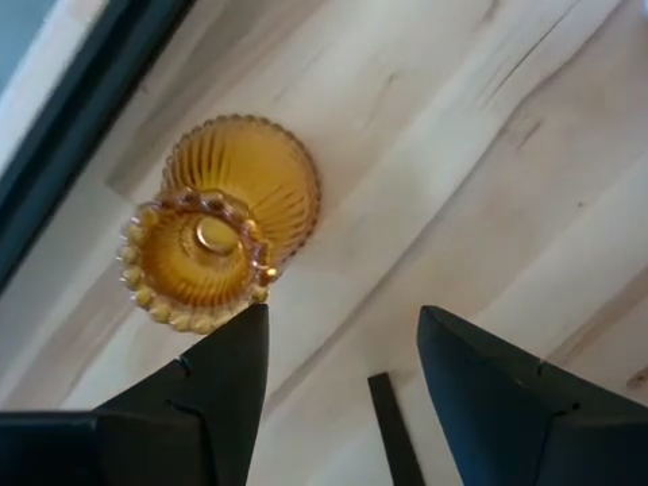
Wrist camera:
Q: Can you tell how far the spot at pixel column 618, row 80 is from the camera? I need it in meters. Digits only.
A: 0.189
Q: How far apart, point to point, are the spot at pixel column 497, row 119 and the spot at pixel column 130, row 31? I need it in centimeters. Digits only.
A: 15.2
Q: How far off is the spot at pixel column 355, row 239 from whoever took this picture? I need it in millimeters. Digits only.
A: 202
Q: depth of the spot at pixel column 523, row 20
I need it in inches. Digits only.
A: 7.1
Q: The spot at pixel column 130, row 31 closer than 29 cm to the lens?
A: Yes.
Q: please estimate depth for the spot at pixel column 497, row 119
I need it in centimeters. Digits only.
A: 19.0
